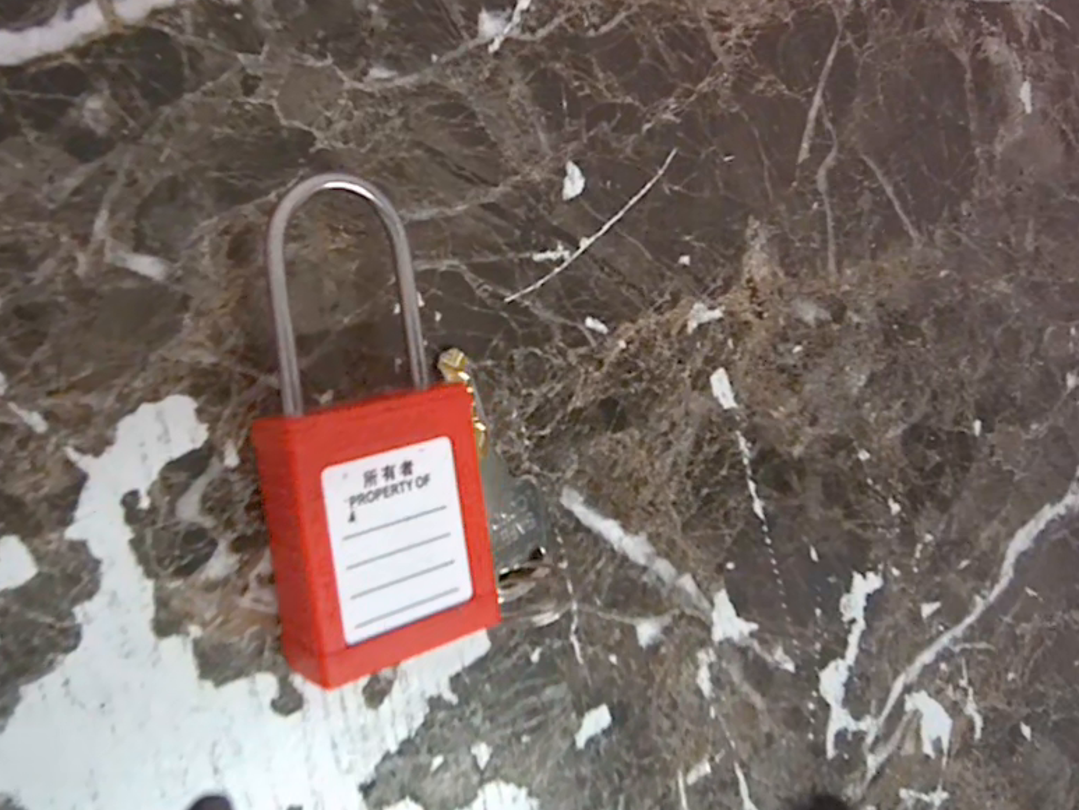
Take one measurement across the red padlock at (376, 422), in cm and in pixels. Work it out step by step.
Real size ≈ 4.2 cm
Opposite edges: (251, 442), (472, 408)
Apparent size = sqrt((472 - 251)^2 + (442 - 408)^2) = 224 px
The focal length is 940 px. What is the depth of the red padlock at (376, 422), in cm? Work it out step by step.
Depth = focal length * real size / apparent size = 940 * 4.2 / 224 = 17.6 cm
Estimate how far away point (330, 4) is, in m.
0.19
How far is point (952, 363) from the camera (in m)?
0.31
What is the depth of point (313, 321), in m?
0.19
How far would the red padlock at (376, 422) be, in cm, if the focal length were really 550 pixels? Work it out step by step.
Depth = focal length * real size / apparent size = 550 * 4.2 / 224 = 10.3 cm
